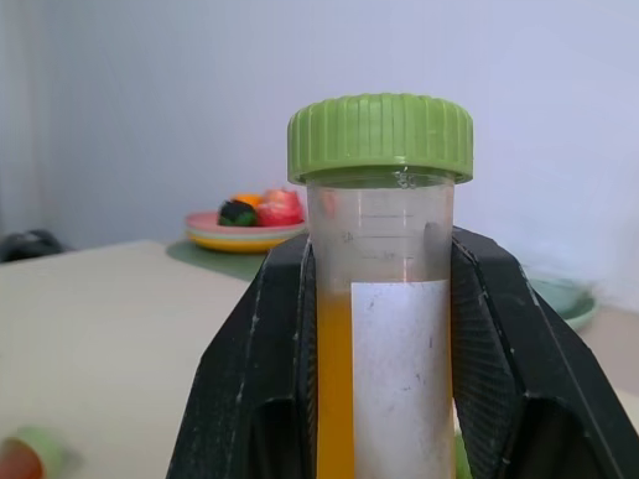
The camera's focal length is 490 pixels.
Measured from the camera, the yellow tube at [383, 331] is 0.082 meters away.
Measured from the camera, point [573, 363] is 0.061 meters away.
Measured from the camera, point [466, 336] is 0.079 meters away.
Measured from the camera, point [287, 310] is 0.071 meters away.
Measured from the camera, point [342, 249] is 0.085 meters away.
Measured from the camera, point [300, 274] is 0.080 meters away.
